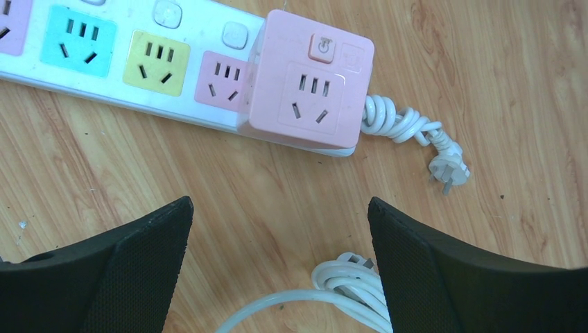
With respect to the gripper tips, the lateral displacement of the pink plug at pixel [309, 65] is 1.5 cm right.
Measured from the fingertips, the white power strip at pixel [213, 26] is 12.2 cm away.
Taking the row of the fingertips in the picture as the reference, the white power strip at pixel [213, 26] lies above it.
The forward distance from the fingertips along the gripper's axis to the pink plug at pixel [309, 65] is 5.1 cm.
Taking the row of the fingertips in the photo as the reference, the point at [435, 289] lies below it.
